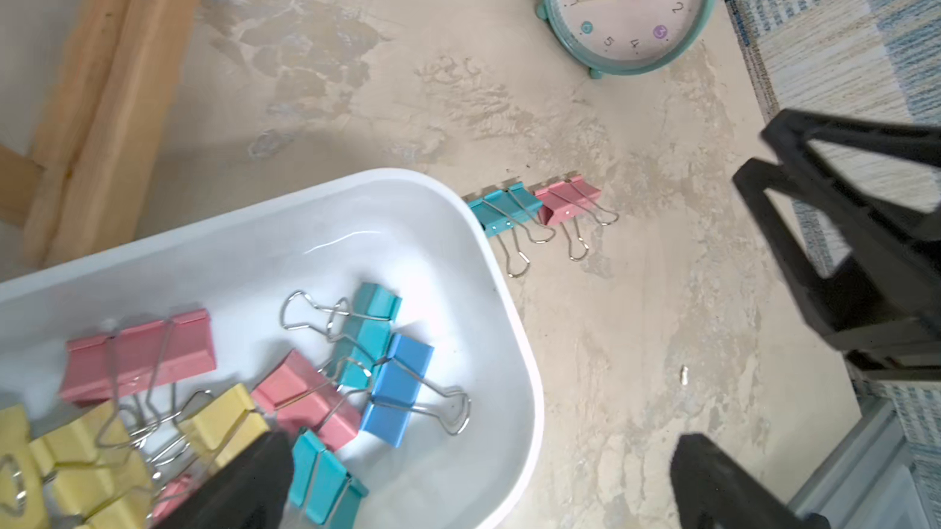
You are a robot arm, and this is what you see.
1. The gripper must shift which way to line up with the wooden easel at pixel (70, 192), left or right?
left
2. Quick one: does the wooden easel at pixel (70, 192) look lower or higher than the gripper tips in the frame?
higher
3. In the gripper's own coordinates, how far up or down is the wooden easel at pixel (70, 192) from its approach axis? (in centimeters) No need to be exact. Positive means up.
3
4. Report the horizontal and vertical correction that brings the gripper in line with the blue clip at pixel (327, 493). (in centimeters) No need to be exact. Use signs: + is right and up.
-8, -11
